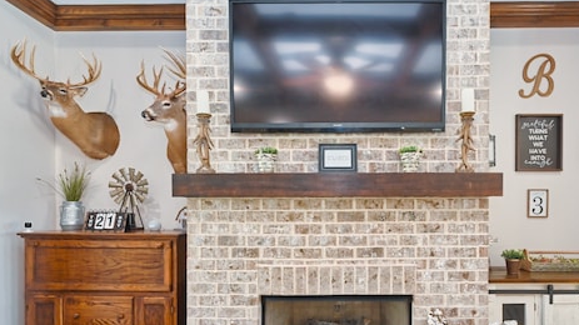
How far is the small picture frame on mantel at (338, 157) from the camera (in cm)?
267.8
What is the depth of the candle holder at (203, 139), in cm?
257.8
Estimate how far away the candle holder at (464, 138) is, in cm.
256.2
